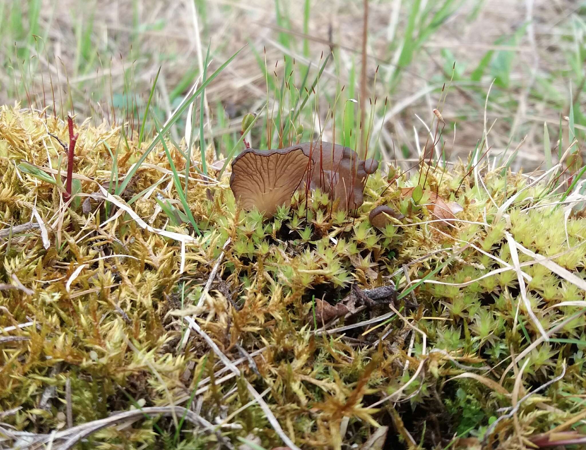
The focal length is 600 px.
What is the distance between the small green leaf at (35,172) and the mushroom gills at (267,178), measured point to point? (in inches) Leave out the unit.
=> 1.8
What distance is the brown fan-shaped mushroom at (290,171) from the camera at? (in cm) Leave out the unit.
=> 11.4
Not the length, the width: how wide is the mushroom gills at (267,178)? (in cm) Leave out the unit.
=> 1.6
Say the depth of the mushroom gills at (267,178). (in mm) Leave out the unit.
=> 112
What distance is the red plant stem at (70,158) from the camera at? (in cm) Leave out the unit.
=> 11.2
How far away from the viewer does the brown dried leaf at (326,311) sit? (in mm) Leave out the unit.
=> 102
